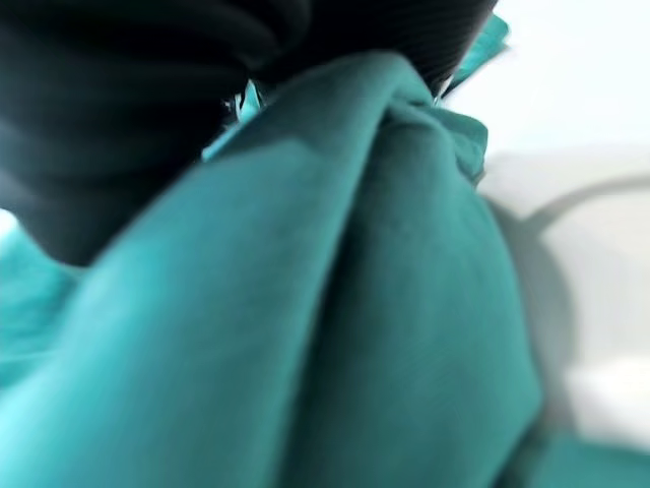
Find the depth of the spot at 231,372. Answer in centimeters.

About 4.6 cm.

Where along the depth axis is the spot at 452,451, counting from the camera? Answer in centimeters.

About 6.2 cm.

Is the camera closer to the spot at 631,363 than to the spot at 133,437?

Nope.

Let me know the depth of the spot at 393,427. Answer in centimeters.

About 5.6 cm.

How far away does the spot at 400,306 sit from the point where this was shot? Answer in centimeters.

About 6.2 cm.

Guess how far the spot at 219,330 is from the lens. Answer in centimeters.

About 4.7 cm.

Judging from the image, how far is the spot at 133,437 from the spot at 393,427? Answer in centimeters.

About 4.2 cm.

